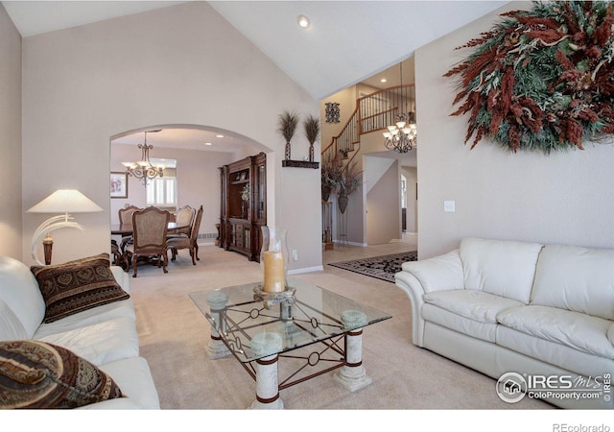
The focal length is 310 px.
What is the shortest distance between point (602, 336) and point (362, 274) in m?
3.50

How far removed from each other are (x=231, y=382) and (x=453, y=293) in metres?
1.71

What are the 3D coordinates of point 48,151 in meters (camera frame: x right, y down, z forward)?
(-2.98, -0.75, 3.58)

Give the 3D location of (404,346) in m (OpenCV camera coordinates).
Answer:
(0.78, 1.04, 2.50)

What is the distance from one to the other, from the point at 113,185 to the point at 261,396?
25.6ft

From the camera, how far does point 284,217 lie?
5008mm

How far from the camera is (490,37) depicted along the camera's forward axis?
9.06 feet

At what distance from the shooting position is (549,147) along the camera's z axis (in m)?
2.51

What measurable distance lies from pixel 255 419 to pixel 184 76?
175 inches

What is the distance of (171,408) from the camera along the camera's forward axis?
1.75m

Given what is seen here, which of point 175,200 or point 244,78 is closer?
point 244,78

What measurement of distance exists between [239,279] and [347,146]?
549 cm

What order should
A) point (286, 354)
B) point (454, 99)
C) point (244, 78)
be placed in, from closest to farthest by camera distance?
point (286, 354), point (454, 99), point (244, 78)

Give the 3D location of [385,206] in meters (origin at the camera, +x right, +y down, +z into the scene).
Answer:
(2.25, -0.26, 8.97)

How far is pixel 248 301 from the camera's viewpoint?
236 cm

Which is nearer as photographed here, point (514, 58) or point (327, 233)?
point (514, 58)

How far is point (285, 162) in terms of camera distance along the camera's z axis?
4.96m

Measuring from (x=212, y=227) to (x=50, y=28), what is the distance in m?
5.90

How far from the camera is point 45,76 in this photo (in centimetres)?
356

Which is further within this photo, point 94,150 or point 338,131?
point 338,131

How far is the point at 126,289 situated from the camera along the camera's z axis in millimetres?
2521

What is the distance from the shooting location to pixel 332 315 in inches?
81.7

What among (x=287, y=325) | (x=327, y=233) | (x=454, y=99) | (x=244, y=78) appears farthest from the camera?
(x=327, y=233)
